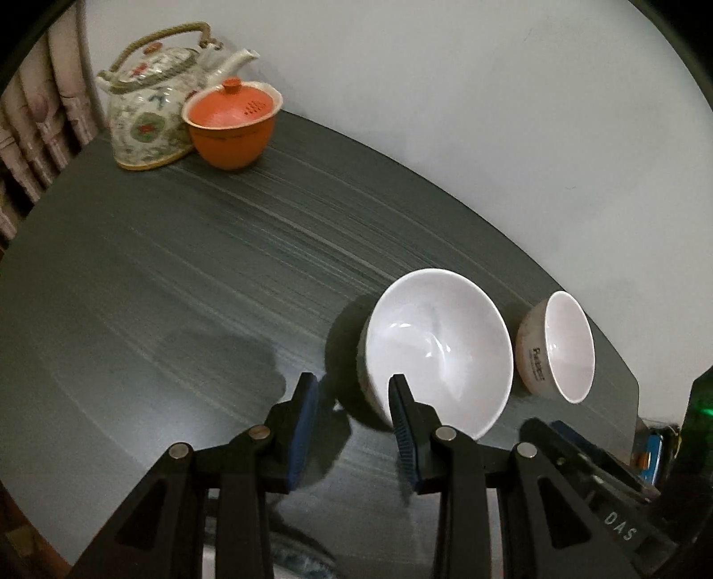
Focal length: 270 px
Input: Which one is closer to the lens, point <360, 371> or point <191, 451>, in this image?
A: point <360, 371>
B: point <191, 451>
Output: B
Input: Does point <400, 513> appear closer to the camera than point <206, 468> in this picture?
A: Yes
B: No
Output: B
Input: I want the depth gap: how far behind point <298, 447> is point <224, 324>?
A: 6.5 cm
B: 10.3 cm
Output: B
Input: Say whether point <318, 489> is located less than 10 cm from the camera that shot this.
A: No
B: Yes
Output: A
